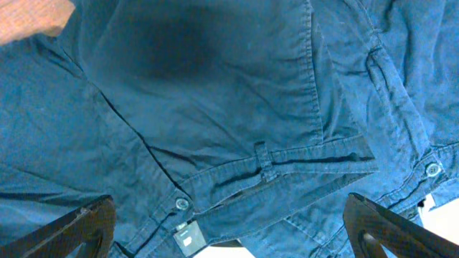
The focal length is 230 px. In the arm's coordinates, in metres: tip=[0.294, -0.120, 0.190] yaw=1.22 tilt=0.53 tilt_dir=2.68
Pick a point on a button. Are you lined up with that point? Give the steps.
Button: pixel (183, 204)
Where the gripper would land: (218, 174)
Gap right in the picture ~ -0.039 m
Gap up in the picture ~ -0.035 m
Picture right, in the arm's axes = (cos(yaw), sin(yaw)) = (cos(1.22), sin(1.22)) = (0.344, 0.939)
Picture up, in the arm's axes = (-sin(yaw), cos(yaw)) = (-0.939, 0.344)
Move = gap right * picture right + gap up * picture up = -0.039 * (0.344, 0.939) + (-0.035) * (-0.939, 0.344) = (0.019, -0.049) m
New position = tip + move = (0.294, -0.120) + (0.019, -0.049) = (0.313, -0.169) m
Distance to move = sqrt(0.019**2 + (-0.049)**2) = 0.053 m
Lined up (within 0.02 m)? 0.053 >= 0.02, so no
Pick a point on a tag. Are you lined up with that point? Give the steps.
Tag: pixel (188, 236)
Where the gripper would land: (218, 174)
Gap right in the picture ~ -0.035 m
Gap up in the picture ~ -0.073 m
Picture right, in the arm's axes = (cos(yaw), sin(yaw)) = (cos(1.22), sin(1.22)) = (0.344, 0.939)
Picture up, in the arm's axes = (-sin(yaw), cos(yaw)) = (-0.939, 0.344)
Move = gap right * picture right + gap up * picture up = -0.035 * (0.344, 0.939) + (-0.073) * (-0.939, 0.344) = (0.057, -0.058) m
New position = tip + move = (0.294, -0.120) + (0.057, -0.058) = (0.351, -0.178) m
Distance to move = sqrt(0.057**2 + (-0.058)**2) = 0.081 m
Lined up (within 0.02 m)? 0.081 >= 0.02, so no
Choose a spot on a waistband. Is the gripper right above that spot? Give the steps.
Waistband: pixel (287, 161)
Where the gripper would land: (218, 174)
Gap right in the picture ~ 0.074 m
Gap up in the picture ~ 0.014 m
Picture right, in the arm's axes = (cos(yaw), sin(yaw)) = (cos(1.22), sin(1.22)) = (0.344, 0.939)
Picture up, in the arm's axes = (-sin(yaw), cos(yaw)) = (-0.939, 0.344)
Move = gap right * picture right + gap up * picture up = 0.074 * (0.344, 0.939) + 0.014 * (-0.939, 0.344) = (0.012, 0.074) m
New position = tip + move = (0.294, -0.120) + (0.012, 0.074) = (0.306, -0.046) m
Distance to move = sqrt(0.012**2 + 0.074**2) = 0.075 m
Lined up (within 0.02 m)? 0.075 >= 0.02, so no
